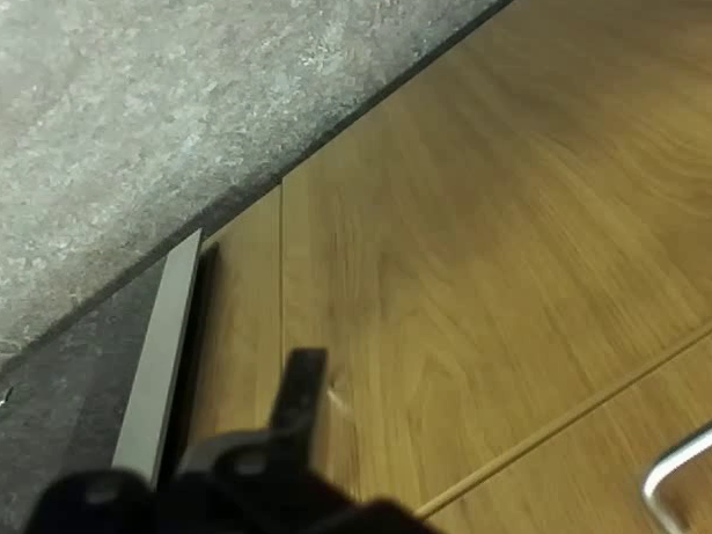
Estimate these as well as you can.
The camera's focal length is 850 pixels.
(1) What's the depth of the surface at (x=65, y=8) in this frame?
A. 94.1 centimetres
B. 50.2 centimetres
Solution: A.
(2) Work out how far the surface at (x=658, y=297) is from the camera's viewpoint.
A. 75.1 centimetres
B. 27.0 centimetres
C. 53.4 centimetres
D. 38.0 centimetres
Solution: D.
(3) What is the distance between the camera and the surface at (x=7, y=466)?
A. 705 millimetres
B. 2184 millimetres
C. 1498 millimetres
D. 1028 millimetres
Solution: A.
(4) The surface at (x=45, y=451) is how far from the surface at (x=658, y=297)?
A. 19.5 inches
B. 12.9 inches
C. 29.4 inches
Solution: A.
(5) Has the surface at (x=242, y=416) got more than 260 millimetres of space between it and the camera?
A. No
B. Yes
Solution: B.
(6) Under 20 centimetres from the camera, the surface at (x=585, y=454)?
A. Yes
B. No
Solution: B.
